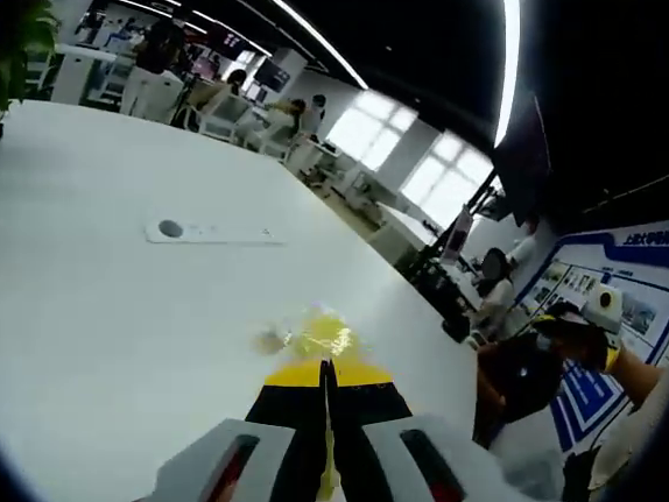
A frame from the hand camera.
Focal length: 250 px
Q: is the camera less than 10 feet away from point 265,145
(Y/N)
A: Y
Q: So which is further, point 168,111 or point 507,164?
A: point 168,111
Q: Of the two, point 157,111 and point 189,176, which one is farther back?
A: point 157,111
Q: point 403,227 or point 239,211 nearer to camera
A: point 239,211
